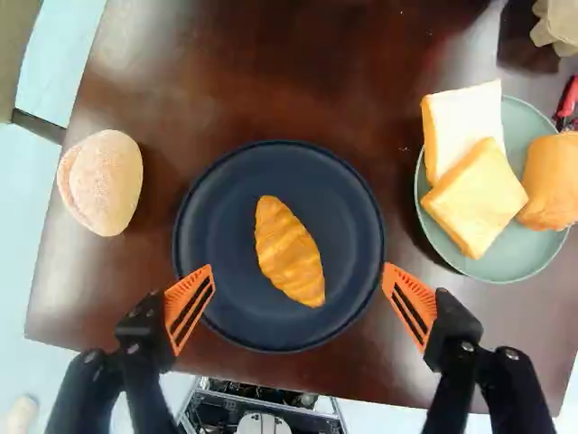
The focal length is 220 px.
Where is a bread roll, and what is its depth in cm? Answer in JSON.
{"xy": [101, 182], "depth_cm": 20.7}
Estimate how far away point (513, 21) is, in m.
0.31
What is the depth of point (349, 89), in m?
0.28
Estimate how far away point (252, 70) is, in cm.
27.2
